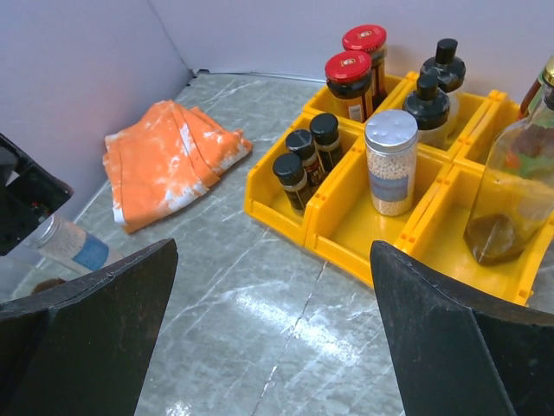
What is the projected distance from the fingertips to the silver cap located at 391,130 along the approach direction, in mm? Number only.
226
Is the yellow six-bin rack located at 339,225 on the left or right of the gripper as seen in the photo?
right
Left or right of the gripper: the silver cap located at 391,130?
right
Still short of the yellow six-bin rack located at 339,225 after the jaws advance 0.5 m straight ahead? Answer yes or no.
No.
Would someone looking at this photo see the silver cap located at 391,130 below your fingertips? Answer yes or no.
No.
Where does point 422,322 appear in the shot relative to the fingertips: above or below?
Below.
